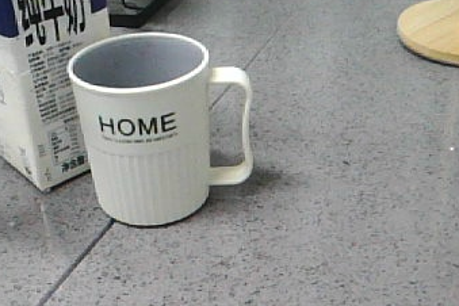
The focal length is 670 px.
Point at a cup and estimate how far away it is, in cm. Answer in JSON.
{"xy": [123, 127], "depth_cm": 37.5}
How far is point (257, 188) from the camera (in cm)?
44.7
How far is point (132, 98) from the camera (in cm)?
36.2
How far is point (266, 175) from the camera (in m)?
0.460
